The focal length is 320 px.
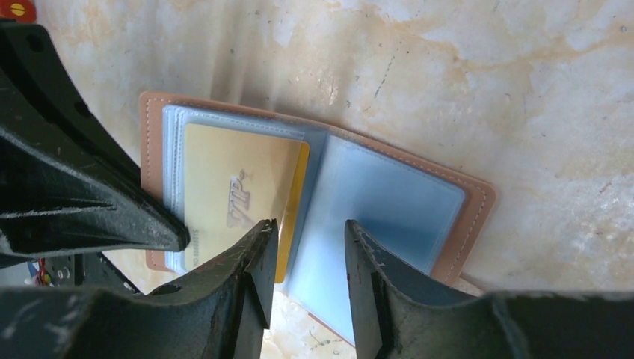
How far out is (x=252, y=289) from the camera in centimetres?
9.0

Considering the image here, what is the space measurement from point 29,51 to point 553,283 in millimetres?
237

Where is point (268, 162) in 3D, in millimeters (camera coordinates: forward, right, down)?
(147, -22, -9)

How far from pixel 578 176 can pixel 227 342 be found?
0.120 metres

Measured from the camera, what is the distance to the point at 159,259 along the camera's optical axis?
0.574 feet

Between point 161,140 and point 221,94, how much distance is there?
2.27 inches

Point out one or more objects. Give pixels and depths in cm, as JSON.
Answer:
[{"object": "gold card marked VIP", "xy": [232, 187], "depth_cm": 15.2}]

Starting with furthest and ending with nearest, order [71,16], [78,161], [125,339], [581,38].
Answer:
[71,16], [78,161], [581,38], [125,339]

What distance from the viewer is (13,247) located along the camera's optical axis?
152 millimetres

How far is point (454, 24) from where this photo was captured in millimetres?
119

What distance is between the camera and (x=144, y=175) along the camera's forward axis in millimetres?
153

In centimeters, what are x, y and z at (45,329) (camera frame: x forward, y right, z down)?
(3.1, -2.6, 1.4)

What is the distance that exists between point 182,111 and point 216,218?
0.174ft

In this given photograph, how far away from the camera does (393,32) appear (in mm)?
131

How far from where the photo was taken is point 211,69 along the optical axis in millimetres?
190

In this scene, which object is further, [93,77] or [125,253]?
[125,253]

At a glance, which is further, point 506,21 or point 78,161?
point 78,161

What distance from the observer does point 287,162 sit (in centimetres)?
14.7
